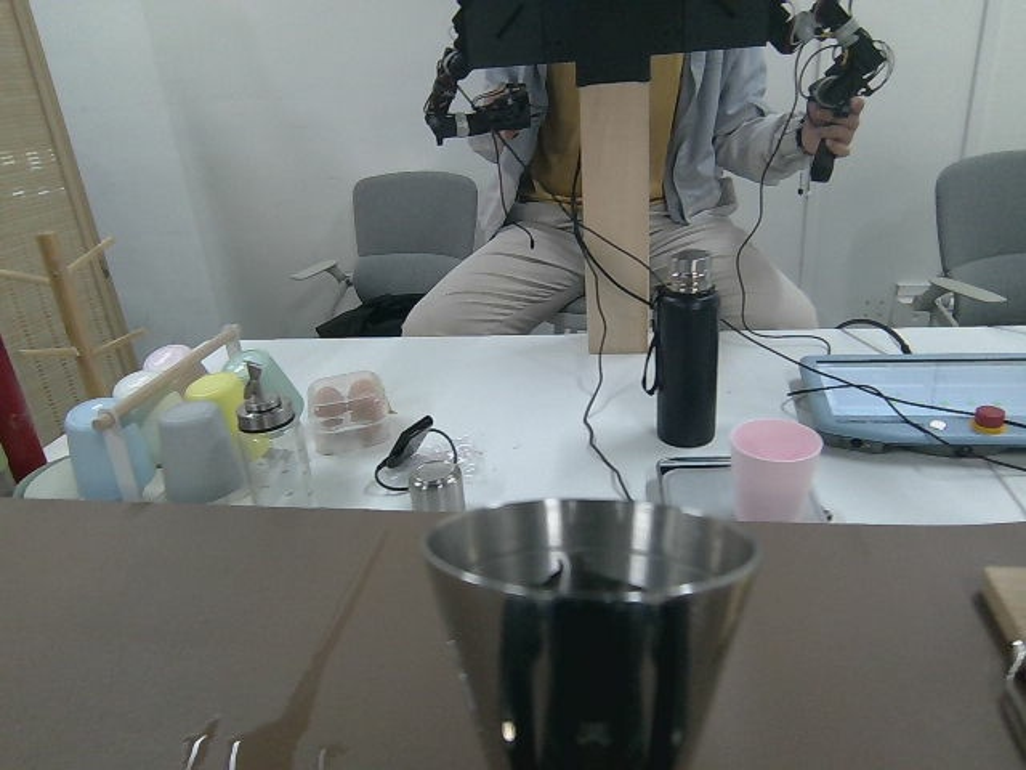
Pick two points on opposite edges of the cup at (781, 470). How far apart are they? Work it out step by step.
Real size ≈ 6.7 cm
Opposite edges: (731, 470), (815, 470)
Size in pixels = 815 − 731 = 84 px
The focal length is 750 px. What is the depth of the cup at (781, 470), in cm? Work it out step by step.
Depth = focal length × real size ÷ size in pixels = 750 × 6.7 ÷ 84 = 59.8 cm
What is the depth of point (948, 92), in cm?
210.2
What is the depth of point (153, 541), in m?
0.61
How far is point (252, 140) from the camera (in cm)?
239.9
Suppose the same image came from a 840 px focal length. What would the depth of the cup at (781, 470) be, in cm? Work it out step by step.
Depth = focal length × real size ÷ size in pixels = 840 × 6.7 ÷ 84 = 67.0 cm
